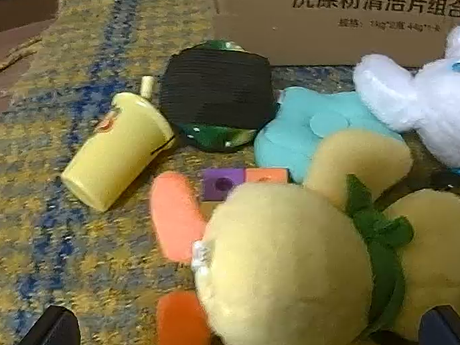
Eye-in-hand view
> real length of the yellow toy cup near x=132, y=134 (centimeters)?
approx. 6.0 centimeters
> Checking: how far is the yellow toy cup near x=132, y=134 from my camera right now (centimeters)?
approx. 19.9 centimeters
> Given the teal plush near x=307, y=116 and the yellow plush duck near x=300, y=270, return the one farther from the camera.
the teal plush
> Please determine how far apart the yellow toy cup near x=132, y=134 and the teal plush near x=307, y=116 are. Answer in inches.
approx. 3.5 inches
